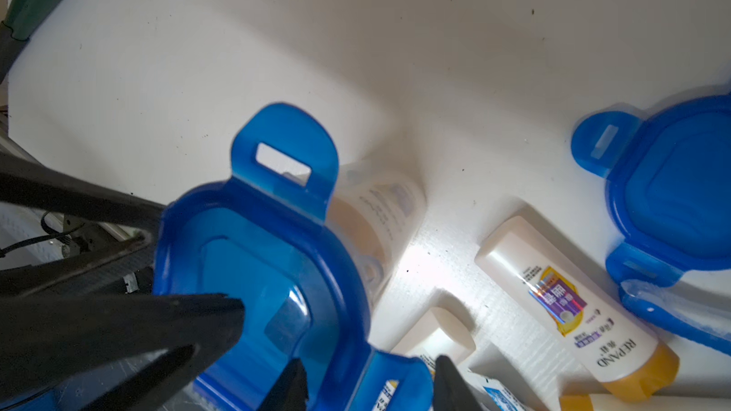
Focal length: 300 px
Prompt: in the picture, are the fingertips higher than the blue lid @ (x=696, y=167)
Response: Nope

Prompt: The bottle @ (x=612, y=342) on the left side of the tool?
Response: Nope

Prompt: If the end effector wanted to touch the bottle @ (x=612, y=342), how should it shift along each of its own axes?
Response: Right by 6in, then down by 2in, then forward by 2in

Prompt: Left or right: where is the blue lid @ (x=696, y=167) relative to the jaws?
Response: Right

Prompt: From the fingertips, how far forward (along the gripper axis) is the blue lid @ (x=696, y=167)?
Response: 4in

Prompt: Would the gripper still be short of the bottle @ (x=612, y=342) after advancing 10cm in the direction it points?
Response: Nope

